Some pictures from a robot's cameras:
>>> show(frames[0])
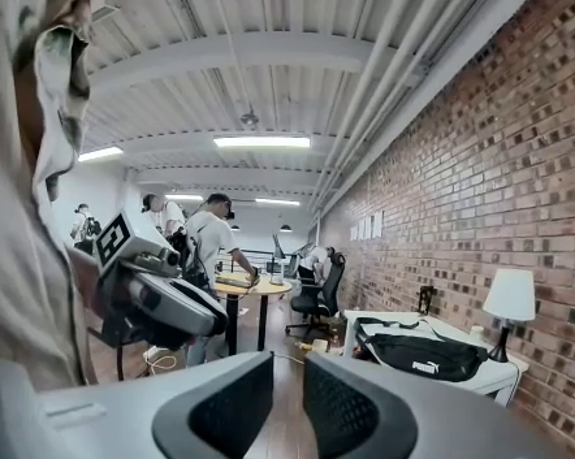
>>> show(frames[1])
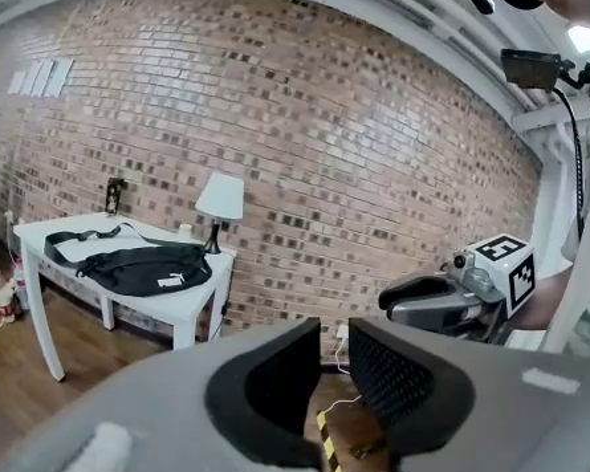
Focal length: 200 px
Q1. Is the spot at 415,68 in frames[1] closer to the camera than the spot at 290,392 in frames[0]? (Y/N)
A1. Y

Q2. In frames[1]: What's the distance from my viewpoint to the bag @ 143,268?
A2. 1.7 ft

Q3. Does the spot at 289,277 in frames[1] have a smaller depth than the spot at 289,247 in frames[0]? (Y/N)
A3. Y

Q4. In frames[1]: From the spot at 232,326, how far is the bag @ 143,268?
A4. 2.5 ft

